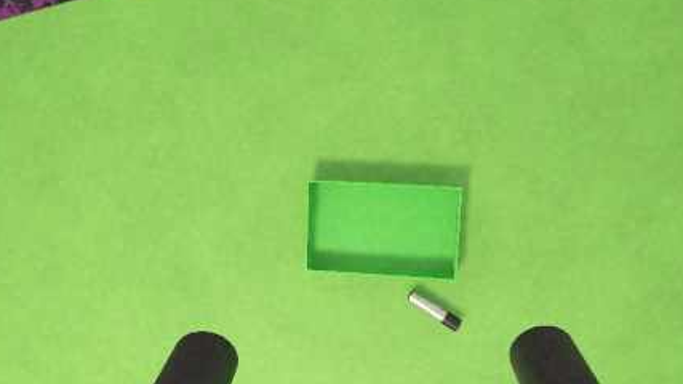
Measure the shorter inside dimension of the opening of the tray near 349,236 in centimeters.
6.6 centimetres
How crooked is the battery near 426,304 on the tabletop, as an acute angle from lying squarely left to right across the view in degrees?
32 degrees
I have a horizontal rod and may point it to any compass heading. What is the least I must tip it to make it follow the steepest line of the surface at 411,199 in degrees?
0 degrees
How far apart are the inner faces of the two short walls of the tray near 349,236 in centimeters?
11.1 centimetres
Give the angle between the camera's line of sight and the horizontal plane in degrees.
80 degrees
